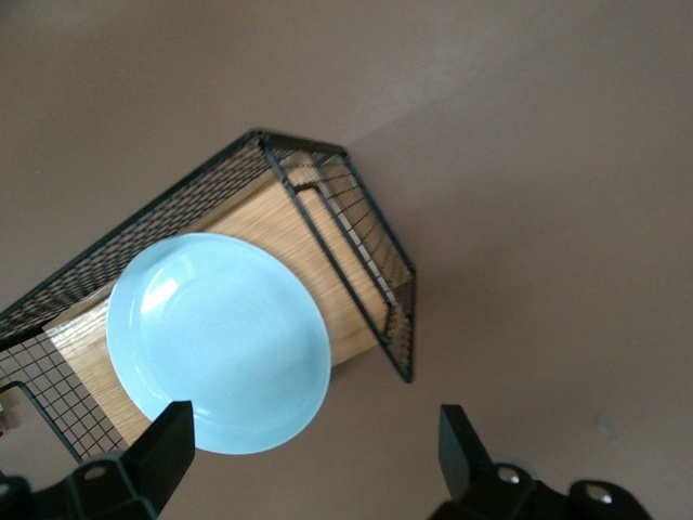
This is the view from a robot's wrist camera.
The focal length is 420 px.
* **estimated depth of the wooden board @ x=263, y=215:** 31.4 centimeters.
